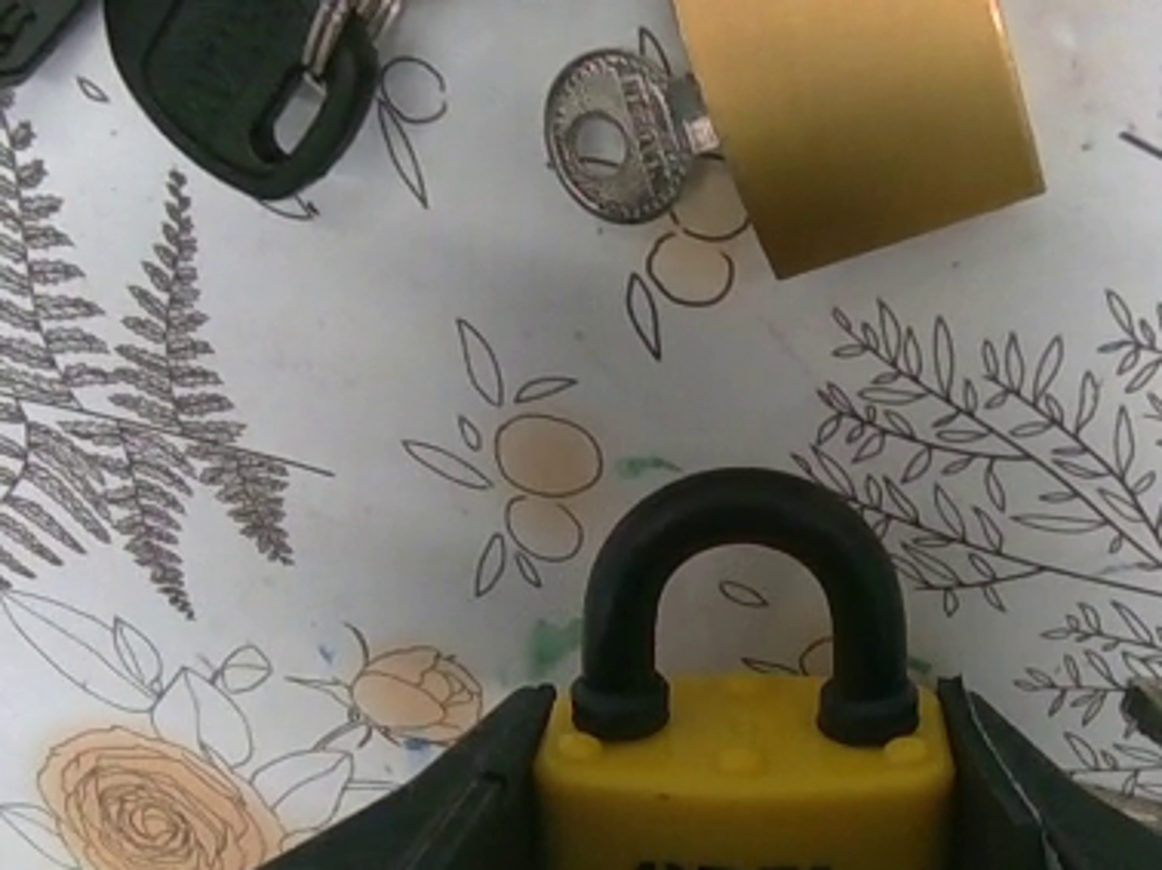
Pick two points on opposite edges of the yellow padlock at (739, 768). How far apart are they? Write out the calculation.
Physical size: about 4.2 cm
Edge pixels: (536, 768), (951, 768)
Size in the image = 951 - 536 = 415 px
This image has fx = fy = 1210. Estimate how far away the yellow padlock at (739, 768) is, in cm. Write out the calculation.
Depth = focal length * physical size / size in the image = 1210 * 4.2 / 415 = 12.2 cm
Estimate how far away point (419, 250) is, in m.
0.129
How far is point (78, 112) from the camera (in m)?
0.127
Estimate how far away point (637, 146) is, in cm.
11.7
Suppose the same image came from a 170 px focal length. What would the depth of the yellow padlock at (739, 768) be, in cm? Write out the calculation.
Depth = focal length * physical size / size in the image = 170 * 4.2 / 415 = 1.7 cm
